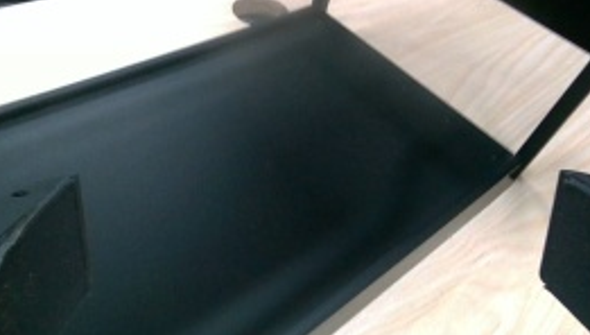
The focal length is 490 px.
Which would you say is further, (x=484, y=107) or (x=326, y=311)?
(x=484, y=107)

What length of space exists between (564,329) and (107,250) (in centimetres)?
22.3

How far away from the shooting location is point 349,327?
0.737 ft

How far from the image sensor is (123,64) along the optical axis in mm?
317

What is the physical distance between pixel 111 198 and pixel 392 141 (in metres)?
0.169

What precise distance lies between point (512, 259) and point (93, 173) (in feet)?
0.745

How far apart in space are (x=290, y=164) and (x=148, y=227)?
3.42 inches

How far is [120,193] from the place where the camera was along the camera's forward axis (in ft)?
0.796

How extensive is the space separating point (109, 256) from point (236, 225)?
6.1 centimetres

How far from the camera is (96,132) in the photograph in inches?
10.53

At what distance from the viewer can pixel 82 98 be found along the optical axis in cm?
28.3

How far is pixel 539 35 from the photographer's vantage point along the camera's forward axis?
18.42 inches

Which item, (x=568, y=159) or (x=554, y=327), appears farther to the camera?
(x=568, y=159)

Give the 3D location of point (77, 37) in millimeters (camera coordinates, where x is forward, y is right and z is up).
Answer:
(326, -149, 89)

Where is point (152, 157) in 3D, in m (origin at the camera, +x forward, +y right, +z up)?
(0.263, -0.078, 0.006)

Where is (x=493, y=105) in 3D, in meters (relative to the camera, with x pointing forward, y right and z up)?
(0.370, 0.146, 0.046)

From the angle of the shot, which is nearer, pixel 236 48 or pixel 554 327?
pixel 554 327

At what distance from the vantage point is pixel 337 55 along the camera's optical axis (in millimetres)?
364

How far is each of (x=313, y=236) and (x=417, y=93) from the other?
155mm

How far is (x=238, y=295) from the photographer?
21.9 centimetres

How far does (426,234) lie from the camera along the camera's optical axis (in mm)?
264
